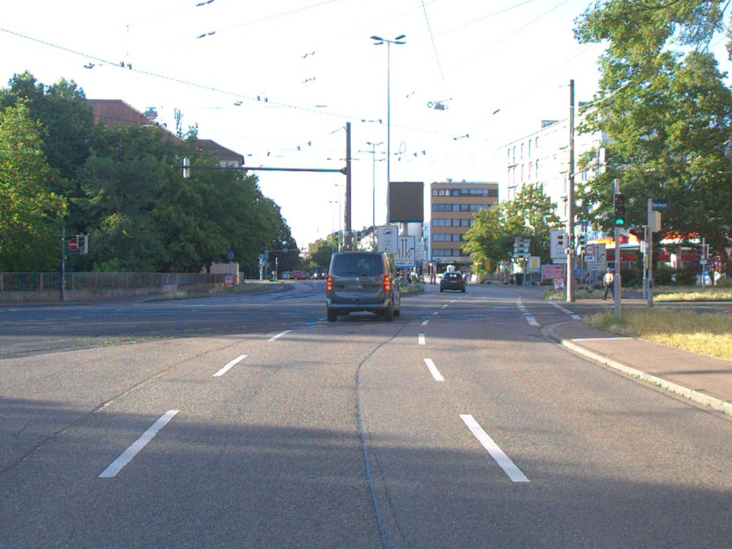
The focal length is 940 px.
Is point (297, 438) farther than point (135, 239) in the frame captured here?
No

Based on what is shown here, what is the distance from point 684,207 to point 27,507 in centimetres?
5785

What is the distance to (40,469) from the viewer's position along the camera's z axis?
271 inches

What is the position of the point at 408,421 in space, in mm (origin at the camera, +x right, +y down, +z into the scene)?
(412, 1359, 9125)

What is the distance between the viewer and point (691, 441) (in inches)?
327

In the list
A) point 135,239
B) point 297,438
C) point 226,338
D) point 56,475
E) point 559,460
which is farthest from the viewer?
point 135,239

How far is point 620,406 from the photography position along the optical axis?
10.3 meters

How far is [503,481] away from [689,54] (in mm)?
13468

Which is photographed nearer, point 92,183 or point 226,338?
point 226,338

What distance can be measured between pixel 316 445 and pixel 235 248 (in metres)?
72.0

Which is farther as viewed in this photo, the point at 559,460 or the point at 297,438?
the point at 297,438

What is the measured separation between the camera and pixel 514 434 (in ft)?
28.0

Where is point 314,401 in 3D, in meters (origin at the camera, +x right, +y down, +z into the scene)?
(-0.57, 1.33, 10.30)

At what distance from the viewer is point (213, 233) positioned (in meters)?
70.1

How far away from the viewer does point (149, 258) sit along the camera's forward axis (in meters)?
59.3

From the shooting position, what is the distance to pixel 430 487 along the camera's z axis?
6.48 m

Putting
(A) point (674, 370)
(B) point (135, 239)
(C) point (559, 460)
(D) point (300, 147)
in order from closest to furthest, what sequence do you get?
1. (C) point (559, 460)
2. (A) point (674, 370)
3. (D) point (300, 147)
4. (B) point (135, 239)

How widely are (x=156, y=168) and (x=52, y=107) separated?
1154 cm

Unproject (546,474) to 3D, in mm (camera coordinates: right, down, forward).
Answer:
(1321, 1402, 6922)

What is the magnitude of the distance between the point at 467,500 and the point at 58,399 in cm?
566

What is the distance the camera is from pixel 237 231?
75.7 m

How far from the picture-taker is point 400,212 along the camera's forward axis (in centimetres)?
6637

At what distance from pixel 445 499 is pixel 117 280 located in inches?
1968
